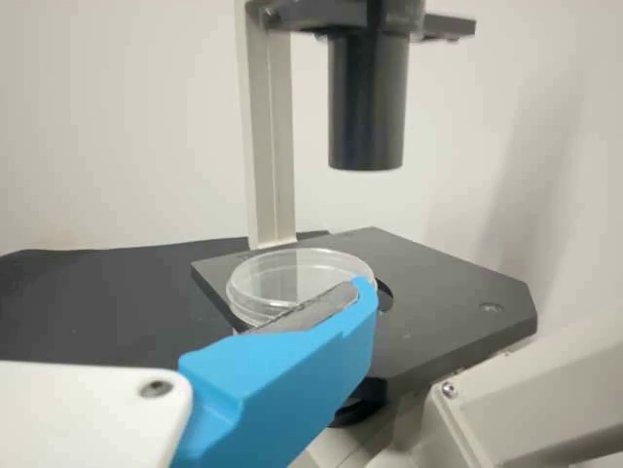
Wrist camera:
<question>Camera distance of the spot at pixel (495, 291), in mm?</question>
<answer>roughly 260 mm</answer>
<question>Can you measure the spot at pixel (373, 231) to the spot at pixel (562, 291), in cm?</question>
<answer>roughly 31 cm</answer>
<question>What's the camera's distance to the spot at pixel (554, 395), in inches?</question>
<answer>roughly 6 in</answer>
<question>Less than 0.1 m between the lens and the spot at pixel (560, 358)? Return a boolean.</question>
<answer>false</answer>
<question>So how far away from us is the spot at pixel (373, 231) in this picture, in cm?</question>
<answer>roughly 37 cm</answer>
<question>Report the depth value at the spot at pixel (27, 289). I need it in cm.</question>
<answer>roughly 70 cm</answer>
